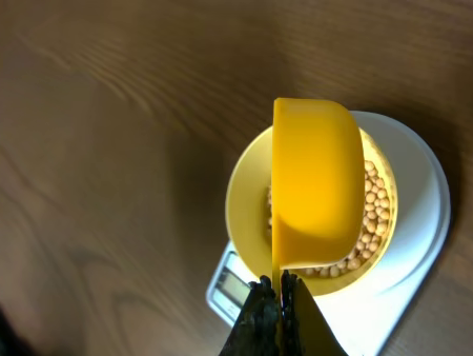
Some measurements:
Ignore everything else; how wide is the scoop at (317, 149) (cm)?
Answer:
3.0 cm
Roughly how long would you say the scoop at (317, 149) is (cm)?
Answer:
5.5 cm
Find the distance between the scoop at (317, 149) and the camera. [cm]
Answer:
10.7 cm
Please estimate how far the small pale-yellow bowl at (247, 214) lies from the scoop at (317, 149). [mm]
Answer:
151 mm
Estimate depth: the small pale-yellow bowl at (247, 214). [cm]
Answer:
25.1 cm
